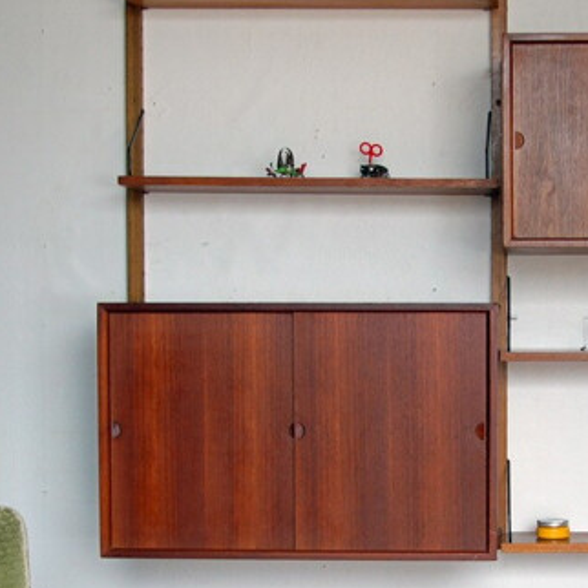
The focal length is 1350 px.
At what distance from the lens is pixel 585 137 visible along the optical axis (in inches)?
121

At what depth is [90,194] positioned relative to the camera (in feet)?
11.4

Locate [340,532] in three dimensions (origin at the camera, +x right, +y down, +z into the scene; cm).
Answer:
(11, 55, 308)

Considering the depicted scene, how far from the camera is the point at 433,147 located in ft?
11.1

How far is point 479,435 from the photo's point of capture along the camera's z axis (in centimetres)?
306

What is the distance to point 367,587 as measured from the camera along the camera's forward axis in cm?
334

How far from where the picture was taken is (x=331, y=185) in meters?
3.24

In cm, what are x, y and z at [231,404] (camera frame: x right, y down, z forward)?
(-15, 26, 313)

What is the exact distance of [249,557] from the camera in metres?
3.09

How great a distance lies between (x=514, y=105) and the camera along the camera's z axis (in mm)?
3093

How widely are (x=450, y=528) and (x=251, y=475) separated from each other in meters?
0.48

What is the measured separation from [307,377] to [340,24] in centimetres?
92

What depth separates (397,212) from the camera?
11.1ft

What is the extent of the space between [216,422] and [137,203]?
64cm

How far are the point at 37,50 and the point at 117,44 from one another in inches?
8.1

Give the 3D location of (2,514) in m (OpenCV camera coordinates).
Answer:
(-0.58, 0.44, 2.72)

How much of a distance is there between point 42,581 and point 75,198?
0.98 m

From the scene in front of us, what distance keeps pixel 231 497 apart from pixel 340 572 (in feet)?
1.38
